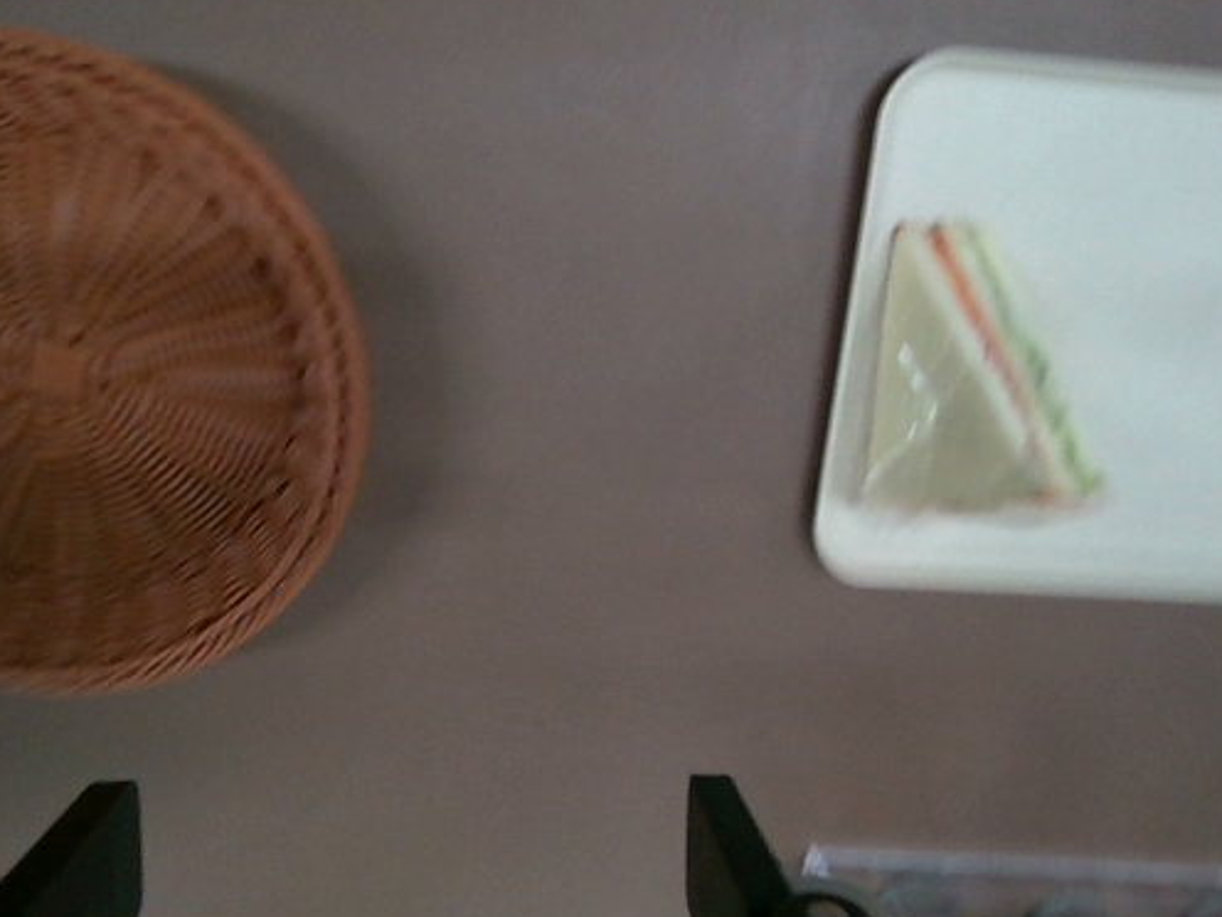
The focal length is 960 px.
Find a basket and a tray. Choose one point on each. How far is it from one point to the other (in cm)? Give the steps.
Basket: at (23, 348), depth ≈ 44.8 cm
Tray: at (1186, 301), depth ≈ 48.3 cm
Gap across the image ≈ 57.2 cm
Depth gap = 48.3 - 44.8 = 3.5 cm
Total distance = √(gap across the image² + depth gap²) = √(57.2² + 3.5²) = 57.3 cm
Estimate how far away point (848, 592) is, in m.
0.515
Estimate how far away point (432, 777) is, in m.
0.530
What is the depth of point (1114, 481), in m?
0.505
